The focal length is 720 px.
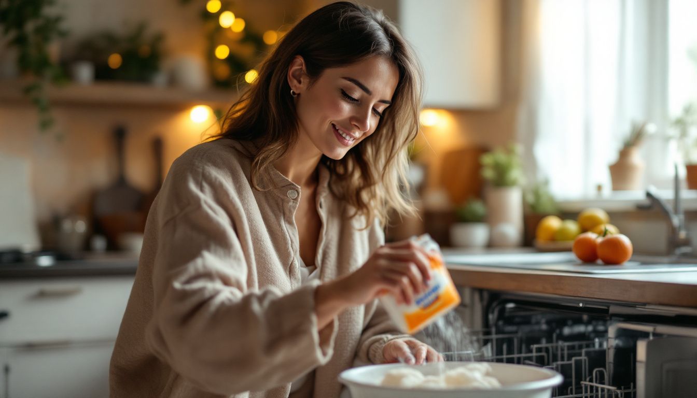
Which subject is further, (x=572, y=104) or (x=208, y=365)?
(x=572, y=104)

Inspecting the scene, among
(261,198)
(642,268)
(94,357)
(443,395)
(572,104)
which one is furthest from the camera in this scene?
(572,104)

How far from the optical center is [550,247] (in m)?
2.41

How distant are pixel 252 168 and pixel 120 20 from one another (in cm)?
225

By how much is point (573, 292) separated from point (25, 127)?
8.28ft

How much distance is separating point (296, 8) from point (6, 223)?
1635 millimetres

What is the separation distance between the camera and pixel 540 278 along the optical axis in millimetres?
1465

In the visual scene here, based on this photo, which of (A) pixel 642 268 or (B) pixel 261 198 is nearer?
(B) pixel 261 198

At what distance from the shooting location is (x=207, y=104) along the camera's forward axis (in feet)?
10.6

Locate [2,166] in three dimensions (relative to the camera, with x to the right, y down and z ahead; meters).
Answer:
(-1.42, -0.13, 2.95)

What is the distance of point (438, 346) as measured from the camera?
166cm

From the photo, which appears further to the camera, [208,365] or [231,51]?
[231,51]

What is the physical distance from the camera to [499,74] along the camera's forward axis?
3068 mm

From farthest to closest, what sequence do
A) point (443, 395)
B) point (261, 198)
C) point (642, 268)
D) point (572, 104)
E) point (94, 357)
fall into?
point (572, 104) > point (94, 357) > point (642, 268) > point (261, 198) > point (443, 395)

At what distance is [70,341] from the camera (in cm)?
229

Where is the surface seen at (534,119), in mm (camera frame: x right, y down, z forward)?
(759, -325, 2930)

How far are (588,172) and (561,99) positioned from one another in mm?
317

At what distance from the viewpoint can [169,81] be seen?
3.19m

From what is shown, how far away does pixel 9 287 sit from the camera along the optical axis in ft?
7.31

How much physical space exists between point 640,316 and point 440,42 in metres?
1.91

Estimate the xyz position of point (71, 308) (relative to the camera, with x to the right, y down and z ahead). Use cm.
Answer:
(-89, 35, 230)

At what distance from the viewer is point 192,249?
994mm

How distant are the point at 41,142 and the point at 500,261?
6.90 ft
